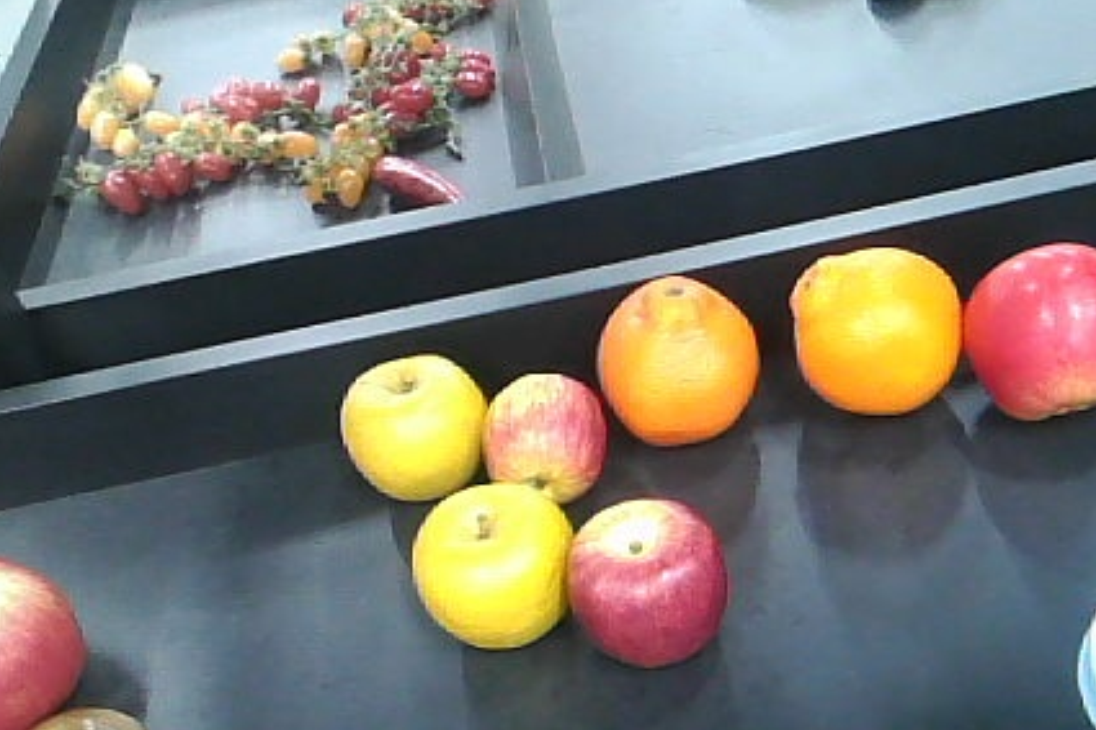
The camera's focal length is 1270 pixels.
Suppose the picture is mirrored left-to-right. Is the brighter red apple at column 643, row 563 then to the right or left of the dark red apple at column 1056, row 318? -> right
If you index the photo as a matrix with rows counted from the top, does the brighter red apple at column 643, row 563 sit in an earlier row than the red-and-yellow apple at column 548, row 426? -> no
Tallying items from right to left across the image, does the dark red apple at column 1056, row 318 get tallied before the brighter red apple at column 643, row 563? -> yes
